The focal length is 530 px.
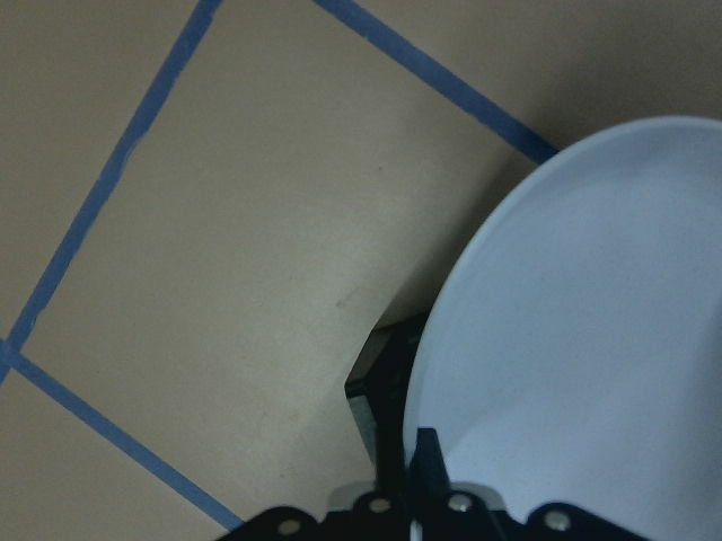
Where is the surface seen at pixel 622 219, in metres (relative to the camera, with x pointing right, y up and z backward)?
(0.088, 0.017, -0.184)

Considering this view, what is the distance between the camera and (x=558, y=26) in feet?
0.722

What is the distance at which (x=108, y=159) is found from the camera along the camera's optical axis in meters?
0.257

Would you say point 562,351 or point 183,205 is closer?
point 562,351

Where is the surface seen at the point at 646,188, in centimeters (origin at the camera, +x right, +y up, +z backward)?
(9.5, 2.8, -18.2)

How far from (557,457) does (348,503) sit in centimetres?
11.0

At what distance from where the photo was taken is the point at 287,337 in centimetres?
26.1

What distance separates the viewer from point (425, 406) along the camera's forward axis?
176 mm

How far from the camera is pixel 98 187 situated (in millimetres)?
260

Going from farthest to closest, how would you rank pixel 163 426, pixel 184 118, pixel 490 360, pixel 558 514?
pixel 163 426, pixel 184 118, pixel 490 360, pixel 558 514

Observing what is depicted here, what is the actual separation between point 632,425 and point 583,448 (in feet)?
0.068

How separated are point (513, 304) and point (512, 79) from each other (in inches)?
4.10

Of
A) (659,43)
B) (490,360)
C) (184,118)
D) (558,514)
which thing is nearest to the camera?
(558,514)

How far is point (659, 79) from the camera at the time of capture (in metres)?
0.219

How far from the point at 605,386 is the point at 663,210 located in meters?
0.068

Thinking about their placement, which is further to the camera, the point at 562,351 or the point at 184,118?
the point at 184,118

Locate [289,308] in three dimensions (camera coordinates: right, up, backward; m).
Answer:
(-0.040, -0.019, -0.258)

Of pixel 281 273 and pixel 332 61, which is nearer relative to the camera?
pixel 332 61

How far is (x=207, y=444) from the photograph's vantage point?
0.276 meters

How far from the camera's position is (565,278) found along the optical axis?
186mm

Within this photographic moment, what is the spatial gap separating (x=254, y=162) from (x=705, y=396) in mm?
213

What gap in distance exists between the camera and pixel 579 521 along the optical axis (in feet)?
0.361

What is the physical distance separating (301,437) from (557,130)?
0.191 m
